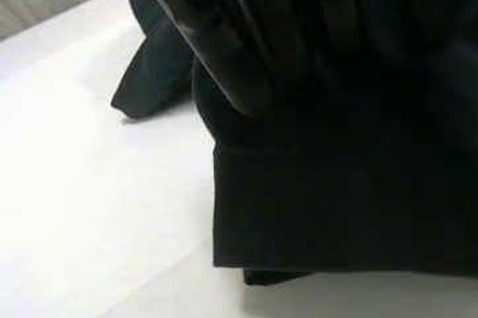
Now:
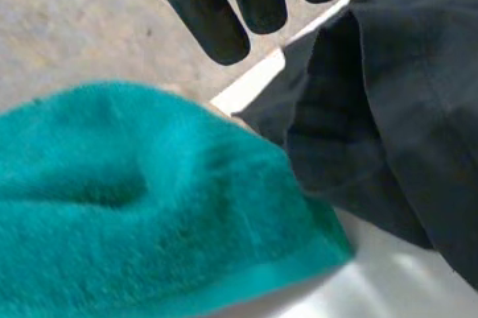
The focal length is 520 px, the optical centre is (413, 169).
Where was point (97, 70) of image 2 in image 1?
out of view
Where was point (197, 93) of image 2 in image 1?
out of view
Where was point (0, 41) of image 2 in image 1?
out of view
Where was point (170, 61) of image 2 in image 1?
out of view
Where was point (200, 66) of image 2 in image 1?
out of view
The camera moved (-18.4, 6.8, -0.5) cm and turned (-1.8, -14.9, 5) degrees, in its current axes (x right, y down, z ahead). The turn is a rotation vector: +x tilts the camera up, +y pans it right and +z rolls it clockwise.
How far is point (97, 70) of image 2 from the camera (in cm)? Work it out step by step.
Same point in image 1: out of view, so can't triangulate
Depth: about 56.4 cm
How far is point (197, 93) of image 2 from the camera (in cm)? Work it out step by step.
Same point in image 1: out of view, so can't triangulate
Depth: about 62.5 cm
